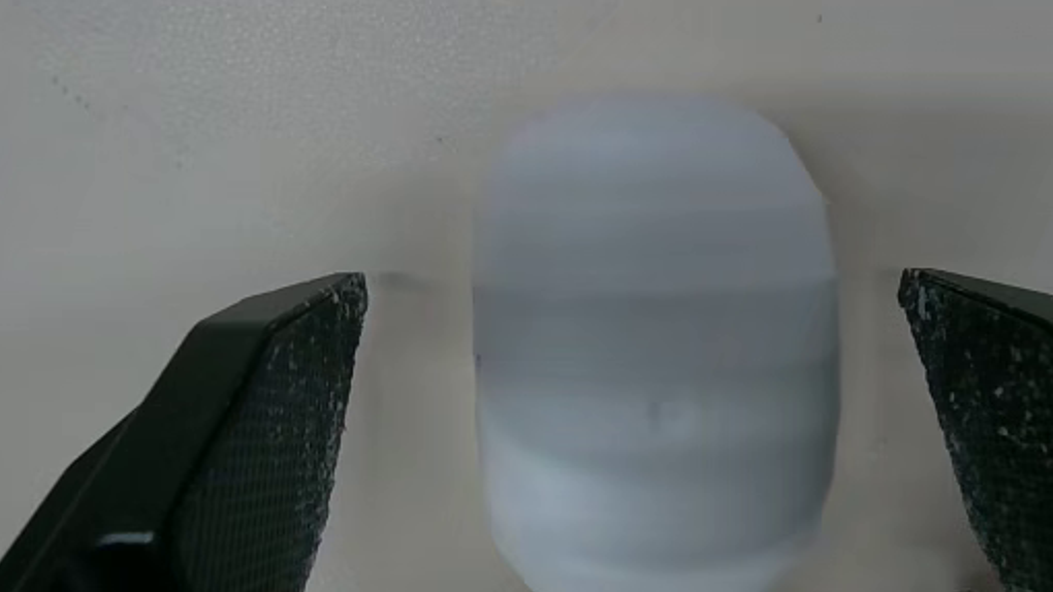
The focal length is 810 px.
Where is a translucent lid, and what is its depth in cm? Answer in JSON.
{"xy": [655, 446], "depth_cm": 8.6}
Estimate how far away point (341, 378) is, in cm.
8.7
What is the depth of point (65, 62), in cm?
12.1
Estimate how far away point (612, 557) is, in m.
0.087
